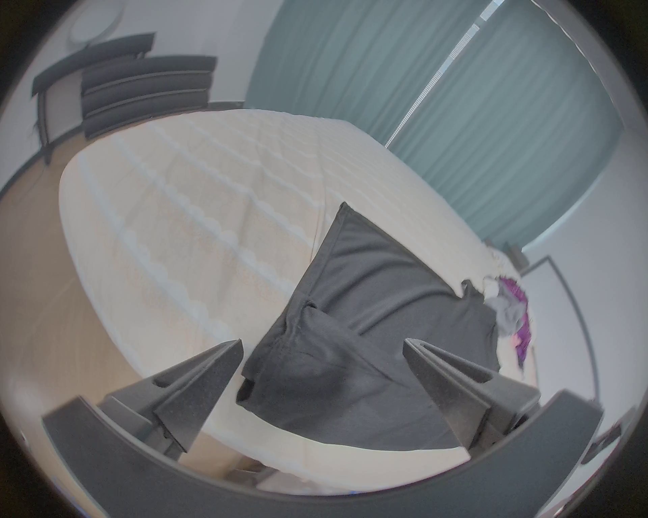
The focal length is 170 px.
Report the depth value at the spot at (302, 123). In cm, please. No need to be exact.

Depth: 54 cm.

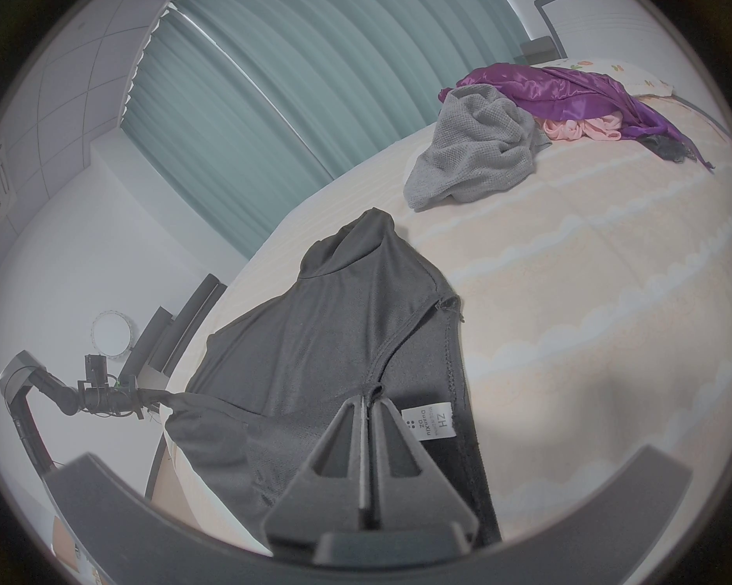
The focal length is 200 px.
Report the depth value at the spot at (350, 264). In cm, please. No need to be exact.

Depth: 27 cm.

